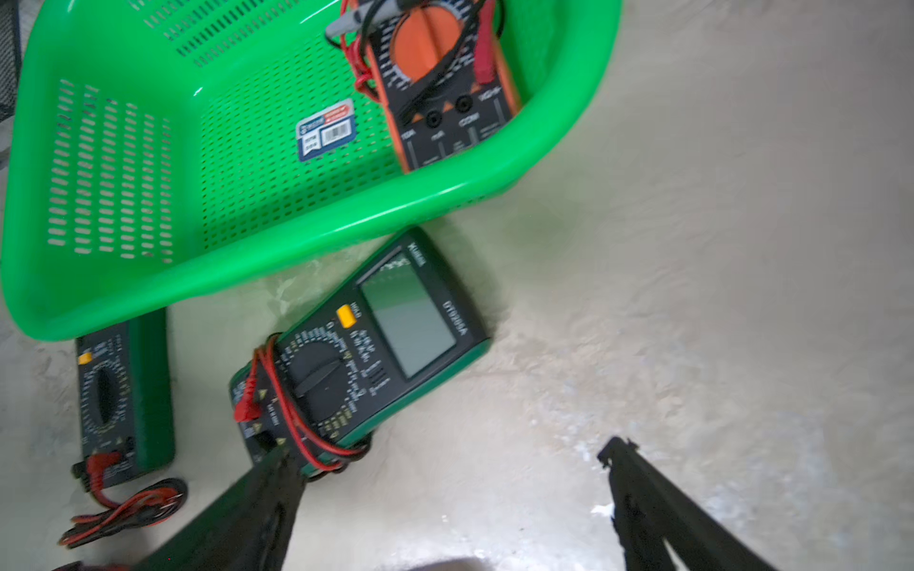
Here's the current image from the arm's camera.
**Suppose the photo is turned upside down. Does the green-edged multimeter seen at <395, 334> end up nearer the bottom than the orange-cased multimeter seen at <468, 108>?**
no

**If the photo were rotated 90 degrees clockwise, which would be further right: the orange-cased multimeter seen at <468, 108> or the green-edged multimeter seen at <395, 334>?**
the orange-cased multimeter

